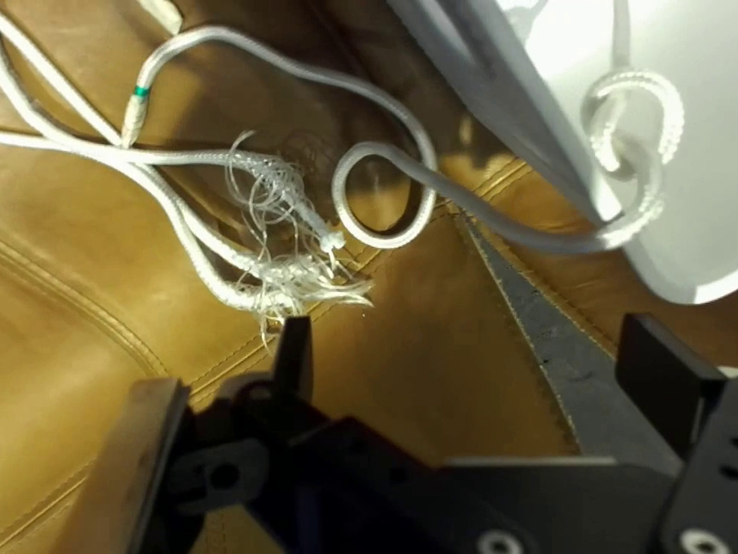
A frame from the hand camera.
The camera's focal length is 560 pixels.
Now determine: the chair @ (x=68, y=231) or point (x=516, y=103), which is farther from the camera?
A) the chair @ (x=68, y=231) B) point (x=516, y=103)
A)
At what distance from the camera does point (x=352, y=348) appear?
A) 11.3 in B) 6.0 in C) 21.3 in D) 40.2 in
A)
Which is the closer of the two, point (x=473, y=434) or point (x=137, y=142)?
A) point (x=137, y=142) B) point (x=473, y=434)
B)
how much further back is point (x=238, y=270) compared to point (x=536, y=423)
A) 4.1 in B) 7.7 in
A)
